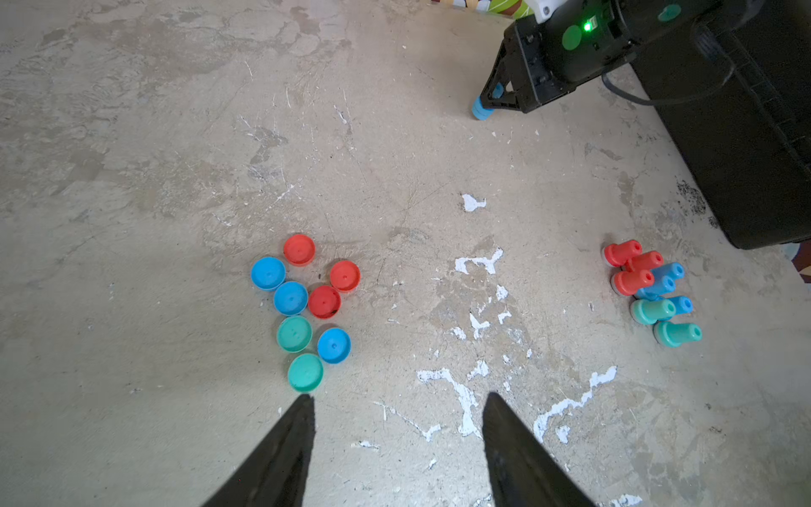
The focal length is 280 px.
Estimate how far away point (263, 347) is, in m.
0.220
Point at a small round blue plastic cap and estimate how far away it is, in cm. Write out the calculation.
Pixel: (268, 271)
Edges: (257, 261), (280, 284)
Apparent size = sqrt((280 - 257)**2 + (284 - 261)**2) = 33 px
True size ~ 2.6 cm
Depth = focal length * true size / apparent size = 280 * 2.6 / 33 = 22.1 cm
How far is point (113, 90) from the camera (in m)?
0.259
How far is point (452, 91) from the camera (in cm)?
37.8
